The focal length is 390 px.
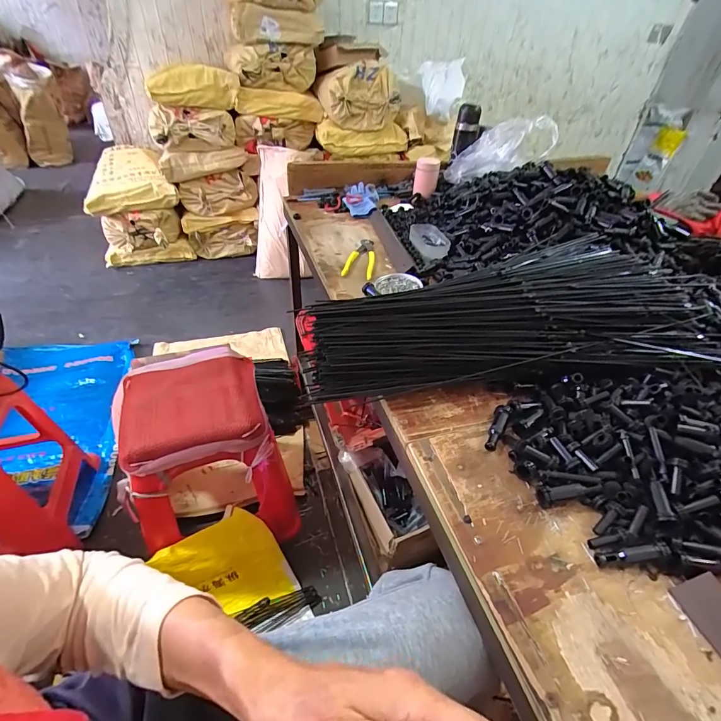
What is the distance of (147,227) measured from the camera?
203.6 centimetres

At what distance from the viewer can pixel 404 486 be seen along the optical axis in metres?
1.033

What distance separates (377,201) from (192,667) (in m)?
1.003

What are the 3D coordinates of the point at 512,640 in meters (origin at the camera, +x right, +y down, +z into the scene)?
(0.130, 0.238, 0.334)

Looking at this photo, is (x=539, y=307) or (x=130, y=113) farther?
(x=130, y=113)

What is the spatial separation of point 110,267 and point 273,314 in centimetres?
104.0

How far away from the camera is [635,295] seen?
564 mm

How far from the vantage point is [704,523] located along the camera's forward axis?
39.3cm

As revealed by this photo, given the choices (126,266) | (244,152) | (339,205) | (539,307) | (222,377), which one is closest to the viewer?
(539,307)

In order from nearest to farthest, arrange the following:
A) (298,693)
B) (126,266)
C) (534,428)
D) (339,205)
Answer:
(298,693), (534,428), (339,205), (126,266)

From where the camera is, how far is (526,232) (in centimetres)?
79.1

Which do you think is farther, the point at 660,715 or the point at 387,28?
the point at 387,28

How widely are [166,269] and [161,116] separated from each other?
2.366 ft

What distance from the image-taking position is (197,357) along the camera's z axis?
0.952 m

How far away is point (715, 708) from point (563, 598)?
0.117 m

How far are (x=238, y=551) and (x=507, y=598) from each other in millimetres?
815

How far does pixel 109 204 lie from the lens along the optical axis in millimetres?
1927

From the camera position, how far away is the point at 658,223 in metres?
0.801

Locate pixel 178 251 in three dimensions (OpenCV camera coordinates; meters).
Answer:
(-0.997, -0.596, 2.152)

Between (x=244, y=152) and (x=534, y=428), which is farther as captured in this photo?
(x=244, y=152)

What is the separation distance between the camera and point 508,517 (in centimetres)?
41.7

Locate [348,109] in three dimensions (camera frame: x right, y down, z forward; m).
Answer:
(-0.058, -1.185, 1.857)

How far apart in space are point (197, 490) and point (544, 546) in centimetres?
106.6
